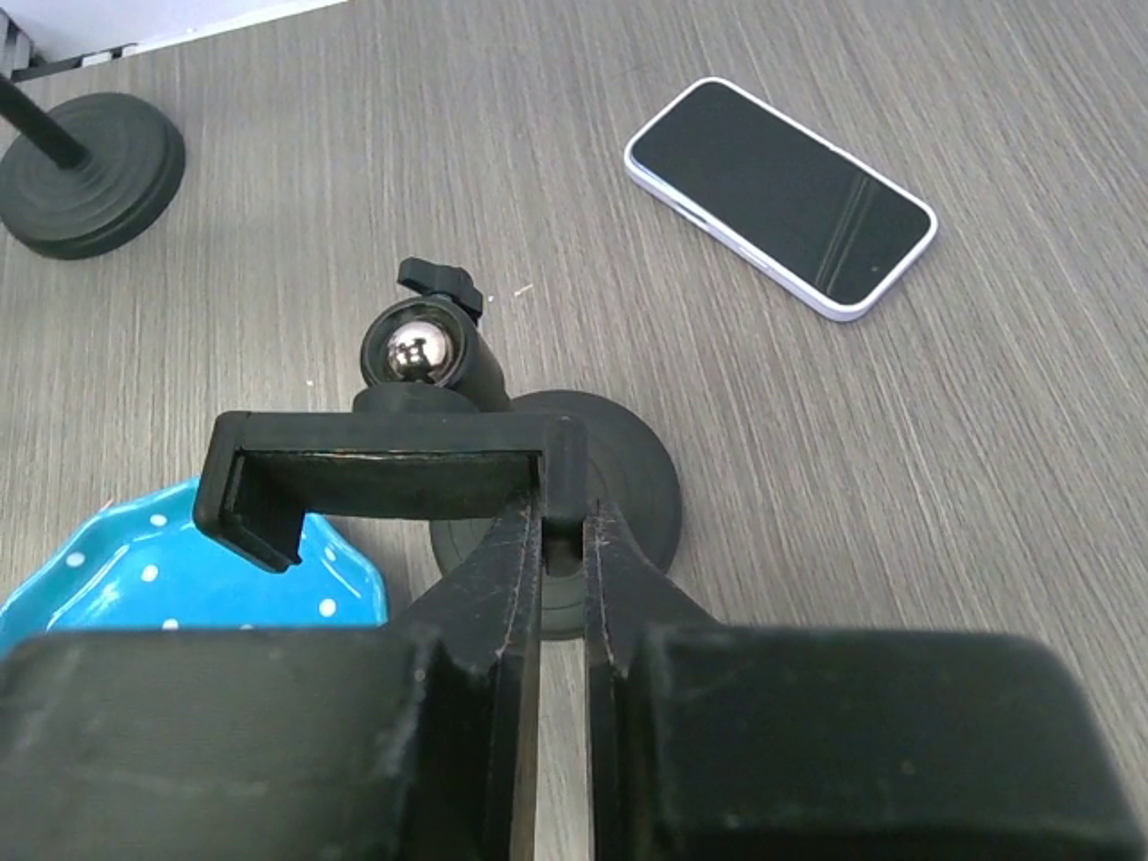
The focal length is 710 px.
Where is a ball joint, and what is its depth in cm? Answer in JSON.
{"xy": [422, 350], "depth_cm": 16.4}
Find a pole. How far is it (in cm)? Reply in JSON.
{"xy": [81, 173], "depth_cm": 40.5}
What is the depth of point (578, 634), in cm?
29.5
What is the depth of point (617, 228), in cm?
36.6
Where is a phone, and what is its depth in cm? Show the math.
Pixel: (782, 198)
Edge pixels: (664, 110), (899, 278)
Size in pixels = sqrt((899 - 664)**2 + (278 - 110)**2) = 289 px
Real size ~ 15.1 cm
Distance from the camera = focal length * real size / size in pixels = 710 * 15.1 / 289 = 37.1 cm
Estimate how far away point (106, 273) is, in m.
0.399
